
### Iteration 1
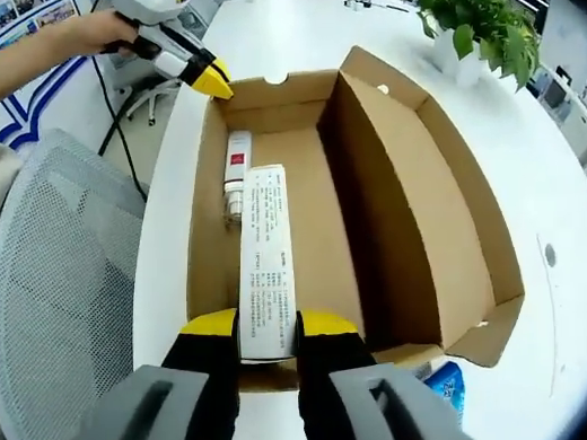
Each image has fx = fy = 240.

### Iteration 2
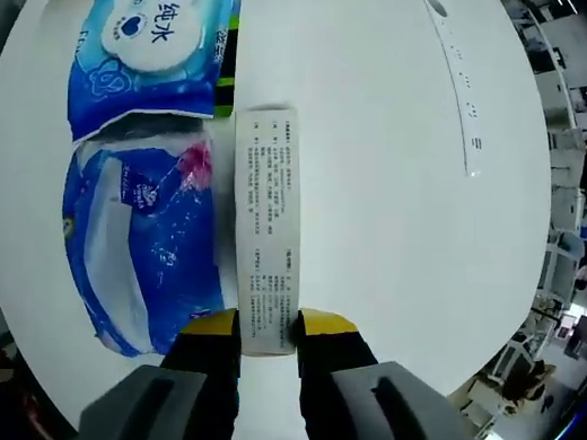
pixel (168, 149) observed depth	10.5 centimetres
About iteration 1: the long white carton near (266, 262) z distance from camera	12.0 centimetres
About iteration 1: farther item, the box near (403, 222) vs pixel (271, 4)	pixel (271, 4)
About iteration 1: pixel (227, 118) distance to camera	26.7 centimetres
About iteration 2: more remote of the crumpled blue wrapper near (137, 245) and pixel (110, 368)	pixel (110, 368)
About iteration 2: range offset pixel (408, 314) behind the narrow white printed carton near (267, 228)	12.2 centimetres
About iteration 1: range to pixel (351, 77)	24.2 centimetres
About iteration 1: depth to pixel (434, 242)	14.8 centimetres
